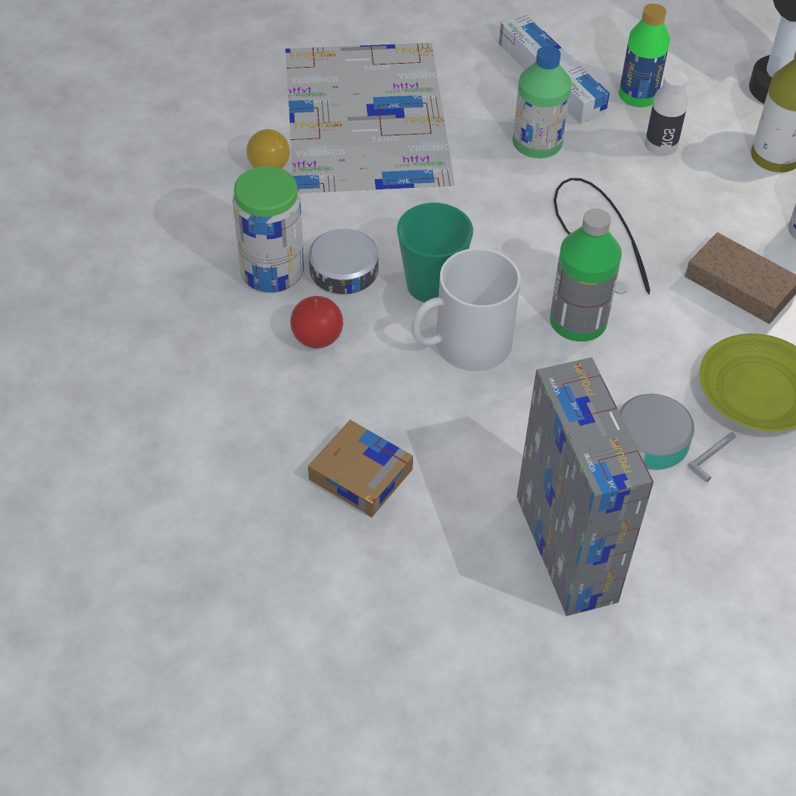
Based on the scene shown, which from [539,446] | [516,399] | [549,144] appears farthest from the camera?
[549,144]

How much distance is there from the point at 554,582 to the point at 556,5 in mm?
987

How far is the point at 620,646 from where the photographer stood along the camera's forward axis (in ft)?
4.526

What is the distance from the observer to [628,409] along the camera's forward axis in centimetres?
152.1

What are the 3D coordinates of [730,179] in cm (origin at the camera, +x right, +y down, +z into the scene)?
(43.7, -28.8, 180.3)

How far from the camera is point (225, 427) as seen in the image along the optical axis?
1539 mm

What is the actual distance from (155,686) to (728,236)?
2.985 ft

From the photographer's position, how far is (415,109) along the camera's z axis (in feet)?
6.162

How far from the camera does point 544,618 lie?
1.398 meters

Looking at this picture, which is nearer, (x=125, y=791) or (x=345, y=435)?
(x=125, y=791)

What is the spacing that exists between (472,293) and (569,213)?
0.223 meters

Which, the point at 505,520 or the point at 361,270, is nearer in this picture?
the point at 505,520

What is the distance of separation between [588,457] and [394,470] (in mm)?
286

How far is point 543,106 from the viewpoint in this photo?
175.3cm

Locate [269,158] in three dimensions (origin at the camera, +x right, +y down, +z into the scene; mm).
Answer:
(-165, -306, 1755)

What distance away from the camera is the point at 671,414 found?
151.8cm

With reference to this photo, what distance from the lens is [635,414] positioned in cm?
151.7
